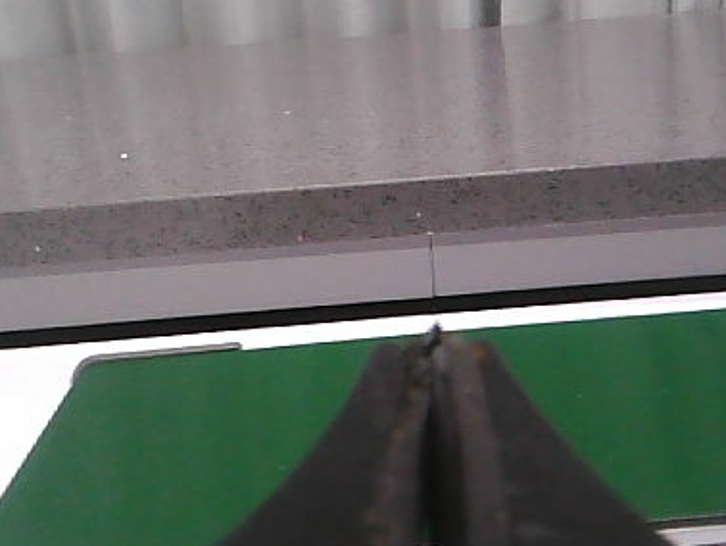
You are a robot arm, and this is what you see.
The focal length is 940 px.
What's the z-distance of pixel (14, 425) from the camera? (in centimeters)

Its depth is about 55.4 centimeters.

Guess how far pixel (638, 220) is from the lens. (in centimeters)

Maybe 59.8 centimeters.

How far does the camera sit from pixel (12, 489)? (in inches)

That's 14.8 inches.

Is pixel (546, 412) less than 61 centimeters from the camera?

Yes.

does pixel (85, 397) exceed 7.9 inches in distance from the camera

Yes.

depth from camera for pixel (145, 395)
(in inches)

Somewhere near 17.0 inches.

